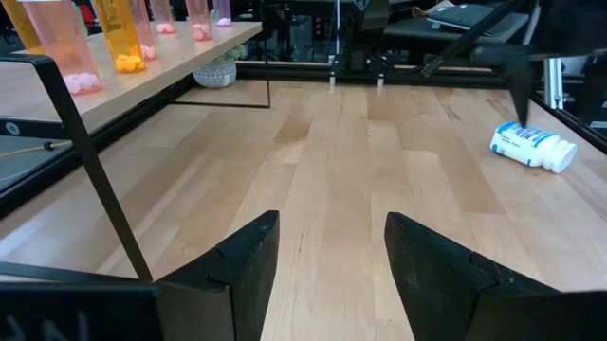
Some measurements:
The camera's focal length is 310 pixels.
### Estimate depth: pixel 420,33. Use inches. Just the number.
35.5

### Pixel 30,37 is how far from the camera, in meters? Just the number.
0.255

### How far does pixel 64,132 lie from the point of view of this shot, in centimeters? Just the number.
16.4

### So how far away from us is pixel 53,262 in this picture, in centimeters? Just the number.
27.2

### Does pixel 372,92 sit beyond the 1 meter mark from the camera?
No

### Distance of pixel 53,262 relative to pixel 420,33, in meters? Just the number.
0.981

